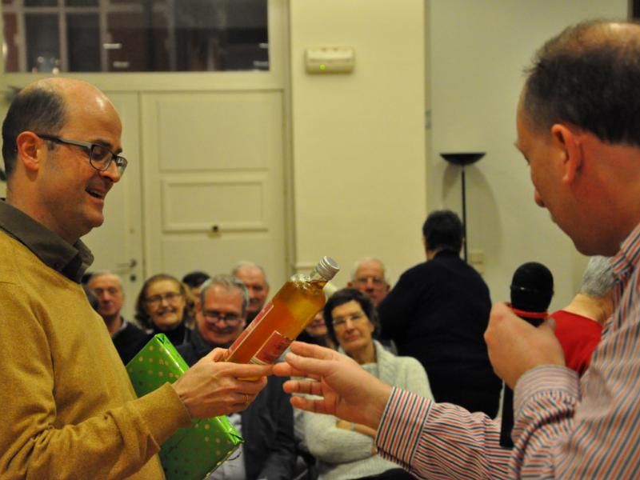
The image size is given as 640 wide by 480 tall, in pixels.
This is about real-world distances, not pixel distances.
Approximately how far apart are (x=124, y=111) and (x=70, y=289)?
18.1 feet

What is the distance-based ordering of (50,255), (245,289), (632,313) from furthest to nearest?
(245,289) > (50,255) > (632,313)

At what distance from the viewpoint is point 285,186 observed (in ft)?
22.8

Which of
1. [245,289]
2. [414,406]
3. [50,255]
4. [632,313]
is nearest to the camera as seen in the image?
[632,313]

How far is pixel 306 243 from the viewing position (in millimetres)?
6628

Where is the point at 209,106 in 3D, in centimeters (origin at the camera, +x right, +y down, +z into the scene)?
(-90, -108, 691)

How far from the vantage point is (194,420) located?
1.62 m

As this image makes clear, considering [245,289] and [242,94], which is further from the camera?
[242,94]

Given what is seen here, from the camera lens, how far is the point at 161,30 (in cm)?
695

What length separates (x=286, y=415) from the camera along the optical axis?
11.7ft

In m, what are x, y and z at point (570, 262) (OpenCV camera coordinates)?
(2.04, 0.19, 7.00)

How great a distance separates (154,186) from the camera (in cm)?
691

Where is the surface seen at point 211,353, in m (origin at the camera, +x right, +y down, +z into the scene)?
(-0.20, 0.20, 1.54)

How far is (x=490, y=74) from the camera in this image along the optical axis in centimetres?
694

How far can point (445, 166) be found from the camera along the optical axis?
272 inches

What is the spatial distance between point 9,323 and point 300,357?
0.46 metres

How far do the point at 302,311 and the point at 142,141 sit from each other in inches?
225

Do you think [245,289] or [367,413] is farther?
[245,289]

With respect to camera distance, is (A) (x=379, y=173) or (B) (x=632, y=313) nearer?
(B) (x=632, y=313)

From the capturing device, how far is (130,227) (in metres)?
6.88

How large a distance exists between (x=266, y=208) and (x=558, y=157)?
6.05 meters

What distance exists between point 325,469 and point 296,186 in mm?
3438

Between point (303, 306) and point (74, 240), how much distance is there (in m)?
0.49
